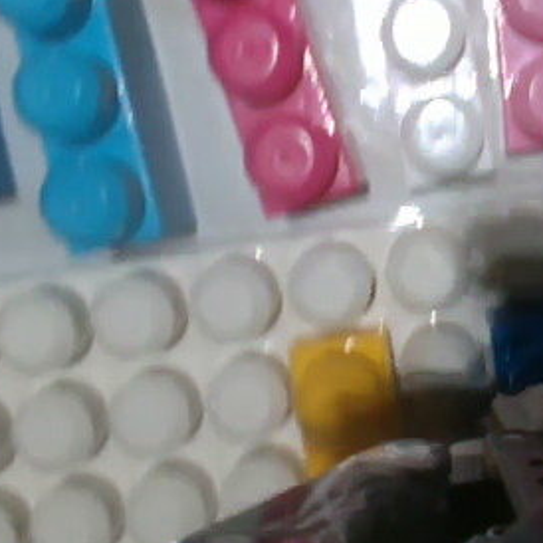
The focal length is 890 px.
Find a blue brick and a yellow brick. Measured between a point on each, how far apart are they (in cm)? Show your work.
Blue brick: pixel (90, 98), depth: about 26.5 cm
Yellow brick: pixel (339, 363), depth: about 27.7 cm
Gap in the image plane: about 10.9 cm
Depth gap = 27.7 - 26.5 = 1.2 cm
Distance = sqrt(gap in the image plane^2 + depth gap^2) = sqrt(10.9^2 + 1.2^2) = 11.0 cm
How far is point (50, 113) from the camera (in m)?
0.263
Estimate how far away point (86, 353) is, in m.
0.303
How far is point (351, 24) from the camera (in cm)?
31.4
